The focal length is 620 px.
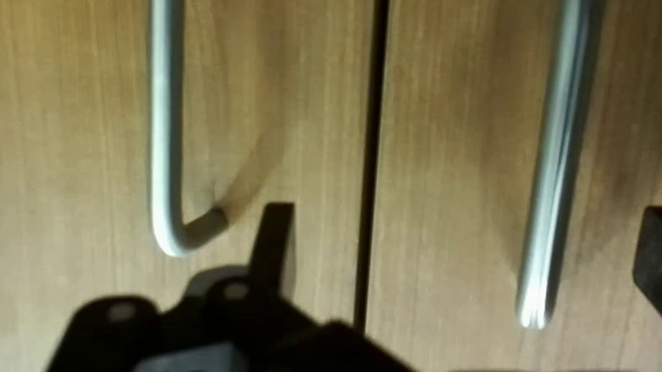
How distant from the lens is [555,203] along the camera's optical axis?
151 millimetres

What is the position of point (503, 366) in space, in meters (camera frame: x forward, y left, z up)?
(0.202, -0.056, -0.058)

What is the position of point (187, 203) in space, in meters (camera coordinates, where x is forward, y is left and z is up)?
(0.221, 0.050, -0.006)

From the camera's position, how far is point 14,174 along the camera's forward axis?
24.3cm

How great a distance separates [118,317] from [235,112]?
0.11 metres

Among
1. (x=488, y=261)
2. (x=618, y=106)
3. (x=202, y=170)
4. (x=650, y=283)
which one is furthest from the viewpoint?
(x=202, y=170)

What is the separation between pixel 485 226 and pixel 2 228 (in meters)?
0.19

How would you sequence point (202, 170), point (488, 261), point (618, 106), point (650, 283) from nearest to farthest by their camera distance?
point (650, 283), point (618, 106), point (488, 261), point (202, 170)

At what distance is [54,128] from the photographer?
0.23 meters

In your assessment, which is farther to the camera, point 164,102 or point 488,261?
point 488,261

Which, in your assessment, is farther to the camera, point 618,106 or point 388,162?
point 388,162

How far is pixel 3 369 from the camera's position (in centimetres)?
27.1

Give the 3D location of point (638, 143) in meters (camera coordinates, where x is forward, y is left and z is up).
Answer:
(0.173, -0.087, 0.012)

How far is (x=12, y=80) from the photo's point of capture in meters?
0.23

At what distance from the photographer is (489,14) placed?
17.6 cm

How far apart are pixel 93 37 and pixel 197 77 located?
4.1 centimetres

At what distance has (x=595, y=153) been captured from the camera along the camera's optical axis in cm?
17.7

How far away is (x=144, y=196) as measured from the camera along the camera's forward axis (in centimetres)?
22.6

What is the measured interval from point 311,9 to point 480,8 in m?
0.05

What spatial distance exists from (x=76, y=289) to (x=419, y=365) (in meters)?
0.14

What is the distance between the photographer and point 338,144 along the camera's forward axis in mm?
199

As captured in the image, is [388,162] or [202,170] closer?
[388,162]

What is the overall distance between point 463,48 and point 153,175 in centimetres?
9.7
